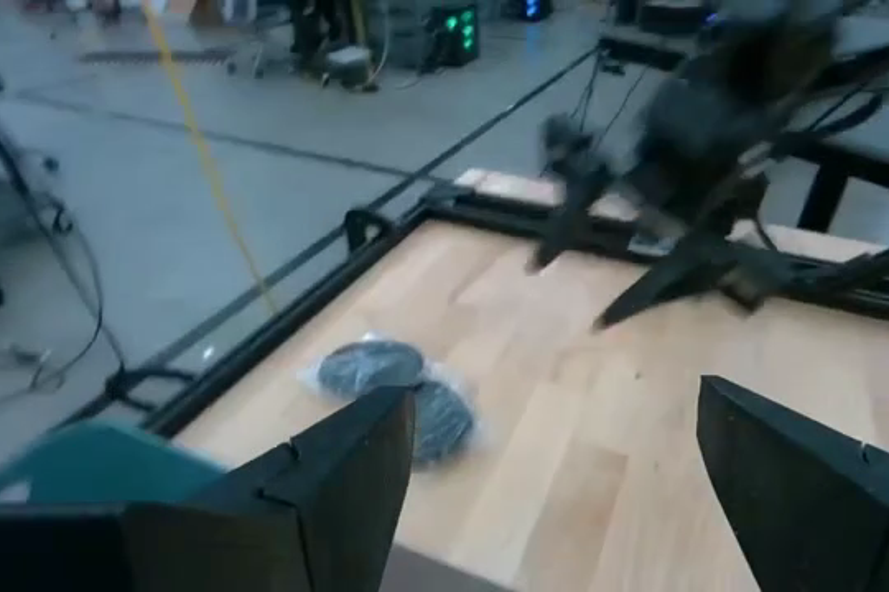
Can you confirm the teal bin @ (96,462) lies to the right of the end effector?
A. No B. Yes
A. No
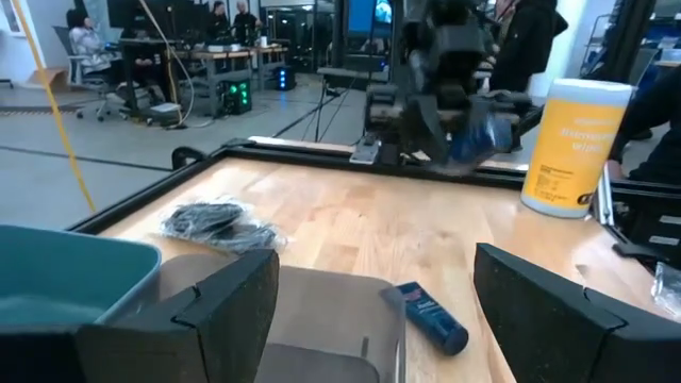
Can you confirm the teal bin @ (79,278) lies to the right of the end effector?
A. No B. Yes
A. No
